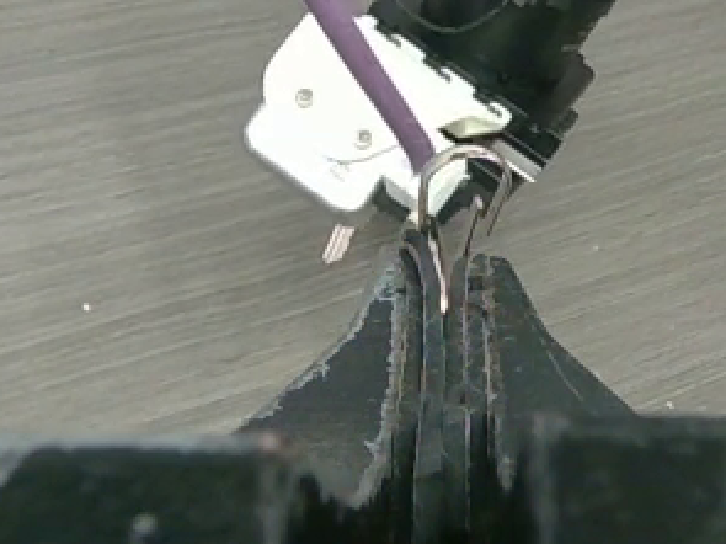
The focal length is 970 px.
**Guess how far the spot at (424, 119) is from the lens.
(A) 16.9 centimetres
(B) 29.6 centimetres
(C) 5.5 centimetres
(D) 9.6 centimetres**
B

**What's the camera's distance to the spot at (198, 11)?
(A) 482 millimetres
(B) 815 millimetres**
A

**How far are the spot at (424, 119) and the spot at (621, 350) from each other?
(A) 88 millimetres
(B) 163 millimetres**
B

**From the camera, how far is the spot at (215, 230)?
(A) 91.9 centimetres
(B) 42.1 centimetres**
B

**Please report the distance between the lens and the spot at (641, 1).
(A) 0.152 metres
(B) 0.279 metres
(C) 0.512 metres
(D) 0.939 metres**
C

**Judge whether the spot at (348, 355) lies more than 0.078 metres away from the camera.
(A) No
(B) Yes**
B

